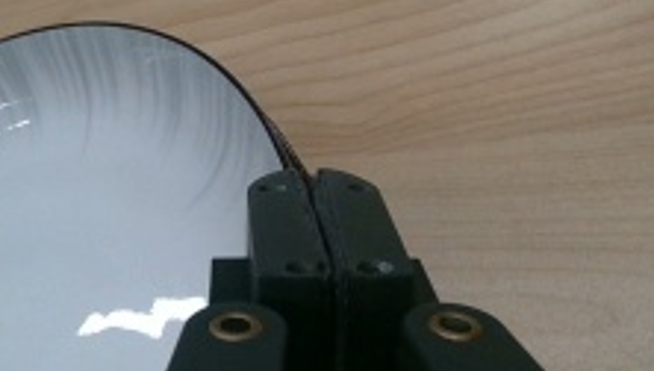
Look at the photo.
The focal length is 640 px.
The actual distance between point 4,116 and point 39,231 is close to 3.6 centimeters.
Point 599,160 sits 16.0 centimeters from the camera.
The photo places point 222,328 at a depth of 6.9 centimeters.
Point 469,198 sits 16.4 centimeters from the camera.
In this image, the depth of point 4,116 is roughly 17.5 centimeters.
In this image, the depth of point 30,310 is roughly 16.0 centimeters.
